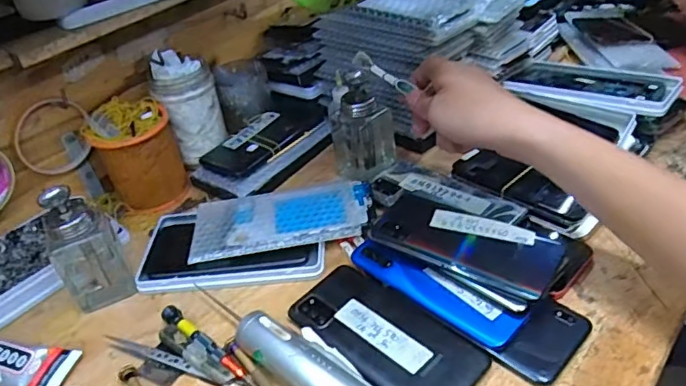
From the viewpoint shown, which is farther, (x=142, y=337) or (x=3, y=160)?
(x=3, y=160)

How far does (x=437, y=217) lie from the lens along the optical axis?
48.9 centimetres

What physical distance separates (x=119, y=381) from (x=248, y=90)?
383 mm

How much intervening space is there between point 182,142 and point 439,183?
0.308 m

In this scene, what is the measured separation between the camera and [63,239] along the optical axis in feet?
1.544

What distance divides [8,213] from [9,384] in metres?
0.203

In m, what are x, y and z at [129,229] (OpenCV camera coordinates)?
(-0.241, 0.041, 0.606)

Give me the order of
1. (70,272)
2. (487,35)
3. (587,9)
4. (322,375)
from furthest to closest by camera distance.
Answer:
(587,9) → (487,35) → (70,272) → (322,375)

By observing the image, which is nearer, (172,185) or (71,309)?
(71,309)

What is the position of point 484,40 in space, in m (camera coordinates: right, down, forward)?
(0.170, -0.183, 0.647)

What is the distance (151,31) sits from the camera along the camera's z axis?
0.627 meters

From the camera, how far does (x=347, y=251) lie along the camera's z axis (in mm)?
520

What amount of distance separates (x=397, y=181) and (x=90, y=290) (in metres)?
0.326

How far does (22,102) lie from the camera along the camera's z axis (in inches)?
21.42

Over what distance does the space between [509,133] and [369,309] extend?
182 millimetres

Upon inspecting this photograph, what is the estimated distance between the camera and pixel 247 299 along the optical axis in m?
0.494

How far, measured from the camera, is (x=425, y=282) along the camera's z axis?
46.0cm

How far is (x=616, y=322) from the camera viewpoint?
420 mm

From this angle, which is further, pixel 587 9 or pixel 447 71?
pixel 587 9

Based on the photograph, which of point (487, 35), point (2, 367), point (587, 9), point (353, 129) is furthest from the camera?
point (587, 9)

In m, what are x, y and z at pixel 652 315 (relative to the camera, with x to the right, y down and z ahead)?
(0.243, 0.096, 0.423)

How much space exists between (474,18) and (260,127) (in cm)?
28.4

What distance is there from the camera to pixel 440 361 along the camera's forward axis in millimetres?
403
